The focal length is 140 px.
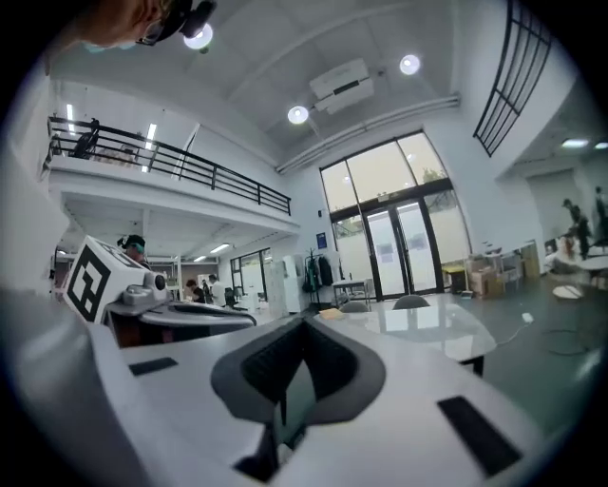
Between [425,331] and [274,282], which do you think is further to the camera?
[274,282]

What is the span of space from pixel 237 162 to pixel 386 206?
4305 mm

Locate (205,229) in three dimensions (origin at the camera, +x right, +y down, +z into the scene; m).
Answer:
(-2.755, -0.431, 3.432)

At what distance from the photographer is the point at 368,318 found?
1.009 m

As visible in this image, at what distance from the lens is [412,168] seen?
124.58 inches

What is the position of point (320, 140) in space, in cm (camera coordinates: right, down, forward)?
(45.6, -338.7, 399.2)

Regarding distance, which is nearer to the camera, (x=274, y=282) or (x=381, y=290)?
(x=381, y=290)

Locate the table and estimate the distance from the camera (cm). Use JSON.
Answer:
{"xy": [428, 320], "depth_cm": 69.4}

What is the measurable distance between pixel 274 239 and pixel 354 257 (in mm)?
2870

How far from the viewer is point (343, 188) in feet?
13.841

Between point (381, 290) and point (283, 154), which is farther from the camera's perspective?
point (283, 154)

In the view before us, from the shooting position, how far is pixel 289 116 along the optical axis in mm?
3037

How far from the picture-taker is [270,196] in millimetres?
3943

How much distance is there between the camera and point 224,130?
3.030 m

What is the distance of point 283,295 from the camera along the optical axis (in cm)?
424.6

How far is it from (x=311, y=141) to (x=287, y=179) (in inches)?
63.25

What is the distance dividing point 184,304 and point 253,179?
4.353 meters

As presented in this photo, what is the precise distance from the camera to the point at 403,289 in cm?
326.6
